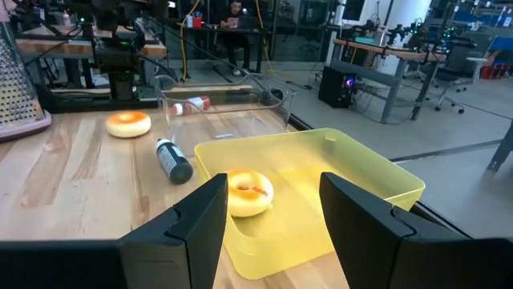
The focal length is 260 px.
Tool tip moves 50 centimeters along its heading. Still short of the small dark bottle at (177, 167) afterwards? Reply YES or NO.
NO
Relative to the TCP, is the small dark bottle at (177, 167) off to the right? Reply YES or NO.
NO
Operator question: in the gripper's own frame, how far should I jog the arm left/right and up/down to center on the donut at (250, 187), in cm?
It's 1.8 centimeters to the left and 12.7 centimeters down in the gripper's frame.
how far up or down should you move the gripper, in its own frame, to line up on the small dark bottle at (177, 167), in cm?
It's 10.8 centimeters down in the gripper's frame.
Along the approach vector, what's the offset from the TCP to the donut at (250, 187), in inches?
Estimated 8.6 inches.
